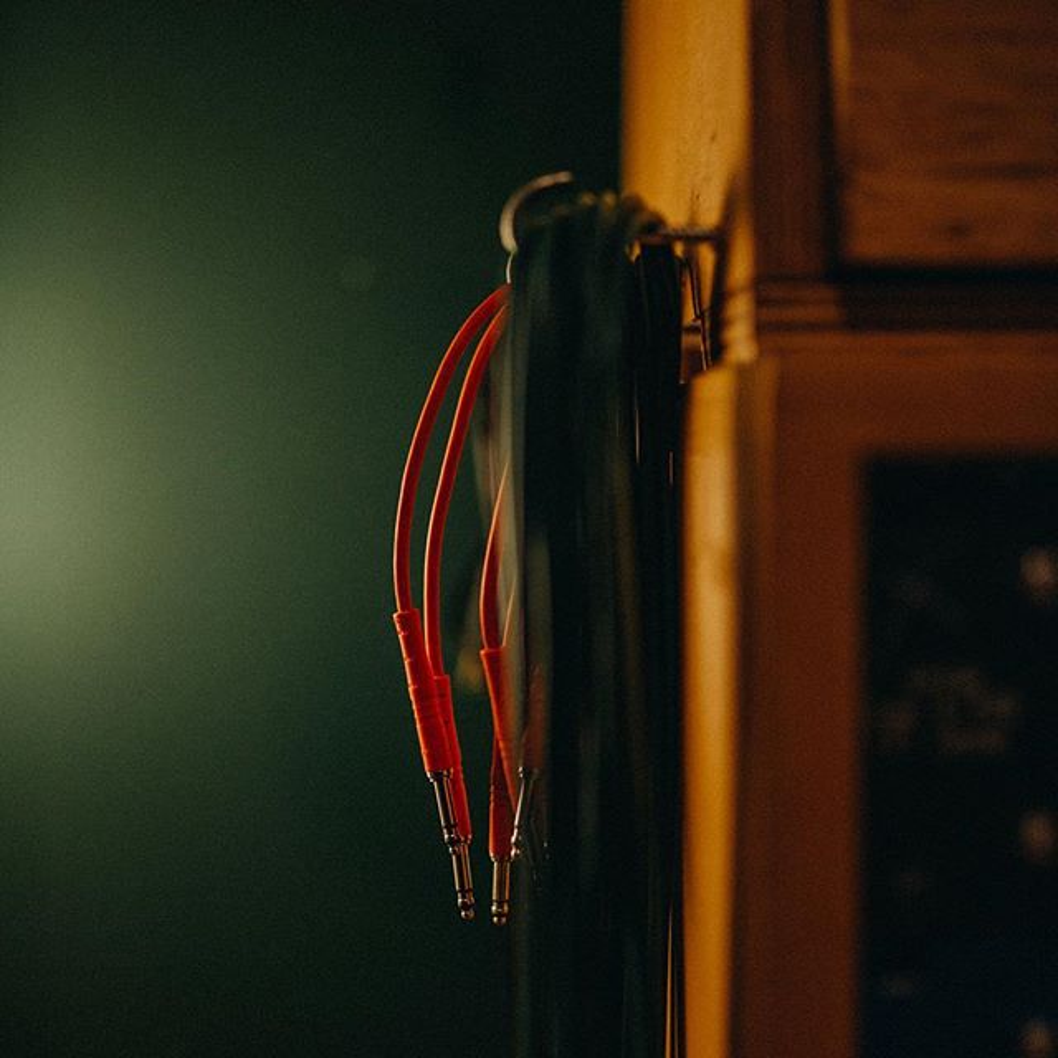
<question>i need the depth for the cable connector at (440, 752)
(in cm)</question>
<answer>35.5 cm.</answer>
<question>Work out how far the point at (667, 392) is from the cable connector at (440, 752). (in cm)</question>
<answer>10.6 cm.</answer>
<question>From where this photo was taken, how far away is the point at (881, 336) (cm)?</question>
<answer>29.8 cm.</answer>
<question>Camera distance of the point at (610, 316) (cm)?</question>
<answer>30.8 cm.</answer>
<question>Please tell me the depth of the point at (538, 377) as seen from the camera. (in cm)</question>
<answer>31.1 cm.</answer>
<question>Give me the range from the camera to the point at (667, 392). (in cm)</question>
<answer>33.2 cm.</answer>
